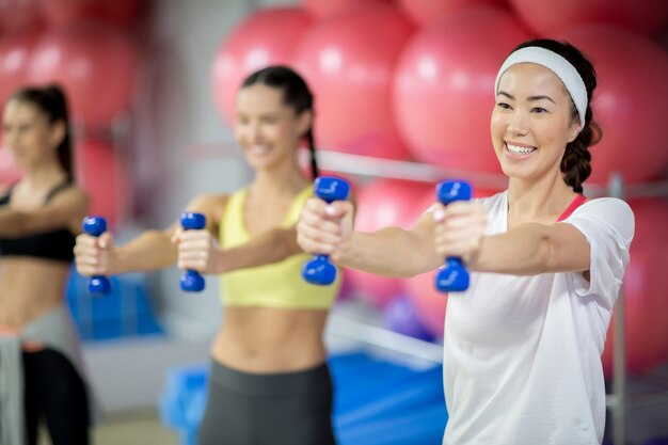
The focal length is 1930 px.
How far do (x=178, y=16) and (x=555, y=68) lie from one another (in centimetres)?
744

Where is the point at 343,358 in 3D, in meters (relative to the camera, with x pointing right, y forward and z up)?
(0.03, 7.25, -0.51)

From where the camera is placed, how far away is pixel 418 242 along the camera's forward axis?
2.83 metres

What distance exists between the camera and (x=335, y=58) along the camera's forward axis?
566 cm

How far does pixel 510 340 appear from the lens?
9.45 feet

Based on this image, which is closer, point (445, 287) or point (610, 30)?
point (445, 287)

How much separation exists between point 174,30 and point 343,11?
14.1 feet

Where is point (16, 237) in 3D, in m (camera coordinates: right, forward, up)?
(-0.87, 5.28, -0.04)

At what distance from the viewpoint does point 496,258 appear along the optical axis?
243 cm

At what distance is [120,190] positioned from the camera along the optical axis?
9980mm

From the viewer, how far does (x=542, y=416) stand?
283cm

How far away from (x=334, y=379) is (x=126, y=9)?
4.09m

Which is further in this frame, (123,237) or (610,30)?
(123,237)

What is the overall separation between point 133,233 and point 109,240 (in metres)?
7.43

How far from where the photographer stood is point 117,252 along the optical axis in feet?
11.4

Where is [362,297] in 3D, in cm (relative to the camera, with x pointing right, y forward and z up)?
(11, 738, -29)

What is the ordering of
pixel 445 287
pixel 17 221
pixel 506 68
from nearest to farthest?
pixel 445 287 → pixel 506 68 → pixel 17 221

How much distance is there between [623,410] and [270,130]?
1017 mm

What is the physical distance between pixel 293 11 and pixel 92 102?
266 centimetres

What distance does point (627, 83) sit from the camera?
4076mm

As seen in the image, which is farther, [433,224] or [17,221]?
[17,221]

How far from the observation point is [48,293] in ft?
17.6

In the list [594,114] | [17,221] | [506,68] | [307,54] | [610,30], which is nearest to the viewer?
[506,68]
